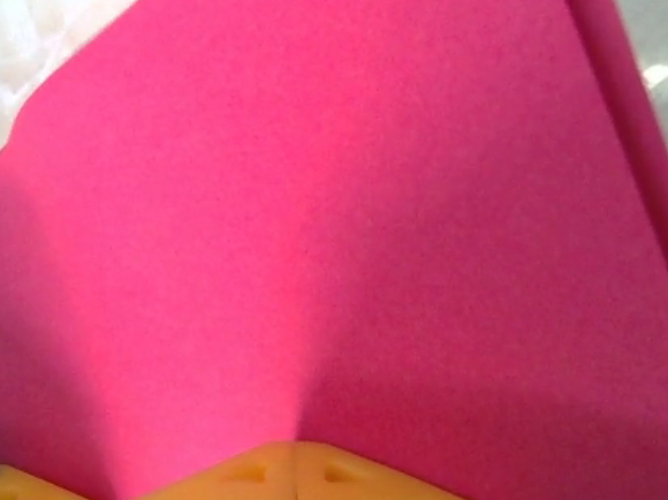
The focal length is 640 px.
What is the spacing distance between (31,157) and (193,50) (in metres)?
0.055

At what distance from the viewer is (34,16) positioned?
107mm

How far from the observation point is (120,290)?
4.40 inches

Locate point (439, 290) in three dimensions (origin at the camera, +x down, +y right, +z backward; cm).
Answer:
(0.4, 1.1, -6.9)

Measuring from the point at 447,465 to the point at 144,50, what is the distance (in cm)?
6.9

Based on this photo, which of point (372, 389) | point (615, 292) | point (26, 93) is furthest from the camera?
point (26, 93)

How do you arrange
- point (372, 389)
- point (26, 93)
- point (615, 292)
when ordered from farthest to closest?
1. point (26, 93)
2. point (372, 389)
3. point (615, 292)

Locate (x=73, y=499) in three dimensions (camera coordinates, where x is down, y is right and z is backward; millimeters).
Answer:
(58, -60, -145)

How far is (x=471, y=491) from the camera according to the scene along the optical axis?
0.243 ft

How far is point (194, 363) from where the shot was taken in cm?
10.2

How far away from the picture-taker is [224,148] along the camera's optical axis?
84mm

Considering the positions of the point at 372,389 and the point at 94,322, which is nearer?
the point at 372,389

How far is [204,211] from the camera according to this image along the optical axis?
9.0 centimetres

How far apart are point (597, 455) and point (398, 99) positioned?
0.131 ft

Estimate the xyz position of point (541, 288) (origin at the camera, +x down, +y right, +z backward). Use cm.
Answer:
(0.4, 2.0, -6.2)

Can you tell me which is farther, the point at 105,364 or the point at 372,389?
the point at 105,364

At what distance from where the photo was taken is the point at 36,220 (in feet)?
0.412

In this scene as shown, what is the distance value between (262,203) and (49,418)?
9.8cm

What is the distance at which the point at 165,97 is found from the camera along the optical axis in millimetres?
89

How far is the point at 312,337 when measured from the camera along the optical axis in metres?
0.083

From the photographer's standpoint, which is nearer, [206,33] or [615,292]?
[615,292]

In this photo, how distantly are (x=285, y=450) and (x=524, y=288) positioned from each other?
41 millimetres
